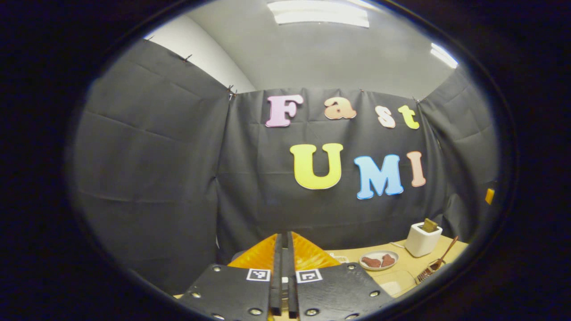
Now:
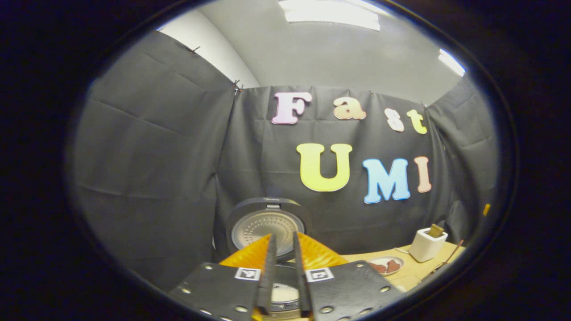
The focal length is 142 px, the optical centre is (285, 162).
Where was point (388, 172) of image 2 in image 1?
[380, 168]
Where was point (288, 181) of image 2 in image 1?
[283, 181]
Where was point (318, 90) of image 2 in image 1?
[309, 92]
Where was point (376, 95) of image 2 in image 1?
[366, 93]
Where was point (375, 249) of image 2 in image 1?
[371, 244]
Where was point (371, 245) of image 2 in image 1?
[366, 239]
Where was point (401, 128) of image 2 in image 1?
[392, 124]
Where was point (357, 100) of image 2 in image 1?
[348, 99]
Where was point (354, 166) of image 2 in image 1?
[346, 163]
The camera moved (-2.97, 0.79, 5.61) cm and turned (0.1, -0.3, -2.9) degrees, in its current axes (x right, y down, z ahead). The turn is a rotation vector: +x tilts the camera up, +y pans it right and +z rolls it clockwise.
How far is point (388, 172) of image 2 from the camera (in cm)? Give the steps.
Same point in image 1: (380, 168)
Lens distortion: too large to triangulate
Estimated depth ≈ 77.0 cm
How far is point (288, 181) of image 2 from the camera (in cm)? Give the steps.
Same point in image 1: (283, 181)
Lens distortion: small
Corrected for the turn = (283, 181) rotated by (-0.1, 0.3, 2.9) degrees = (283, 181)
Disparity in x = 283 - 288 = -5 px, too small to triangulate
Estimated depth ≈ 84.2 cm
